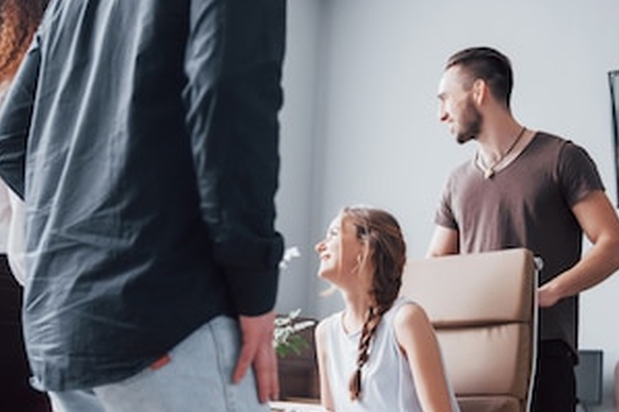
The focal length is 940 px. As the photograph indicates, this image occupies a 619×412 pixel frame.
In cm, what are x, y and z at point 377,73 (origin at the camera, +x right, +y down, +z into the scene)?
(40, -79, 561)

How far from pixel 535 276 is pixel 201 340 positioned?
1.20 m

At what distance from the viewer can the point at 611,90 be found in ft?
15.3

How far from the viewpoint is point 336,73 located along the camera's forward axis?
5801 mm

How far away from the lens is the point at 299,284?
5.51 m

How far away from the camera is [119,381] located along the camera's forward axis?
3.07 feet

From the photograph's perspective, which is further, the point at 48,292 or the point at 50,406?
the point at 50,406

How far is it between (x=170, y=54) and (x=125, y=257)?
22 cm

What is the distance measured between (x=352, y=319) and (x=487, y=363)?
11.7 inches

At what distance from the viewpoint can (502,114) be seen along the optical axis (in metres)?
2.38

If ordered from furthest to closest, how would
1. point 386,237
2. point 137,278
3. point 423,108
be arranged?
point 423,108
point 386,237
point 137,278

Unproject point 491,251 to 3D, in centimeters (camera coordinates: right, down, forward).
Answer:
(42, 11, 219)

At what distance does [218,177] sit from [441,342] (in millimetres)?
1278

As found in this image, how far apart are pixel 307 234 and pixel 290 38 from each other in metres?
1.19

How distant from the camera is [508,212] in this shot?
2.29 metres

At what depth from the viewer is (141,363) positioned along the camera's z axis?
91 cm

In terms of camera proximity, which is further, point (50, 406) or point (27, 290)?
point (50, 406)

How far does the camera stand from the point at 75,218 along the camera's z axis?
994mm

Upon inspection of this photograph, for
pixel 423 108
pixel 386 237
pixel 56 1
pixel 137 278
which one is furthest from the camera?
pixel 423 108

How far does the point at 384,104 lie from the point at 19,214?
14.2ft

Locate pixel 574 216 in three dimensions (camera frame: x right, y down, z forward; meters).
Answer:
(0.63, 0.02, 2.27)

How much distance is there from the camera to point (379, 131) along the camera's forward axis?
217 inches

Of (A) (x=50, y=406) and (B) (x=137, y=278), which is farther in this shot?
(A) (x=50, y=406)
